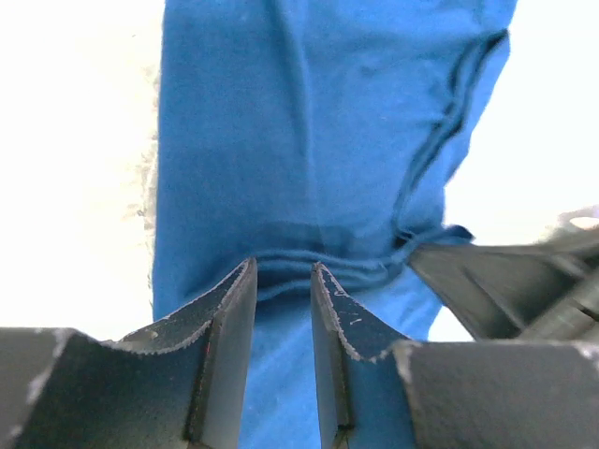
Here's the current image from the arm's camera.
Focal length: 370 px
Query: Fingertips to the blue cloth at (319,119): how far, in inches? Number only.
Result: 3.6
